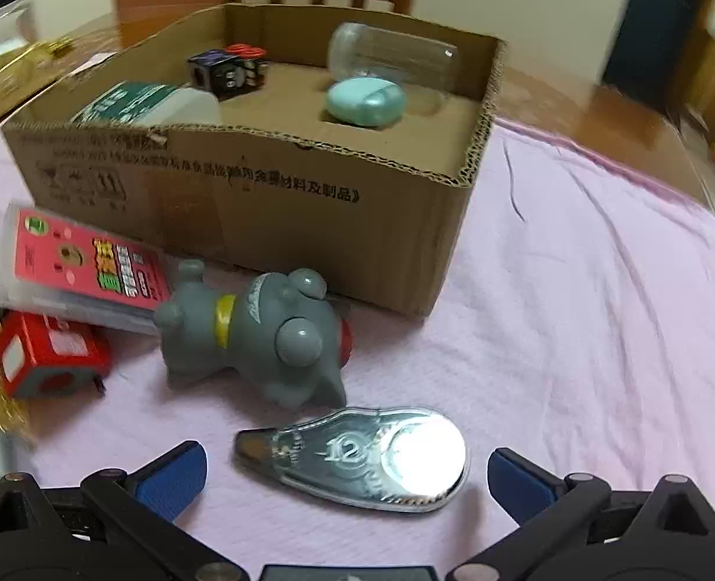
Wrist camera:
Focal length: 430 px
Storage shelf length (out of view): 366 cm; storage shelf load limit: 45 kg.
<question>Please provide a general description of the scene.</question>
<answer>An open cardboard box holding several small items stands on a table covered with a pink cloth. In front of it lie a grey animal-shaped figure, a transparent teardrop-shaped item and other small objects. Parts of a gripper with blue pads are visible at the bottom of the view.</answer>
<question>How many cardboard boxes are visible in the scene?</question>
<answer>There is one cardboard box.</answer>
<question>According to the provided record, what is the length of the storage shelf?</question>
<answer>366 cm</answer>
<question>In this picture, how far from the camera is the mint oval case at (367, 103)? Roughly is fine. Write numbers in words.</question>
<answer>twenty-seven centimetres</answer>
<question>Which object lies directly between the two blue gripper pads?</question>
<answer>The transparent teardrop-shaped item</answer>
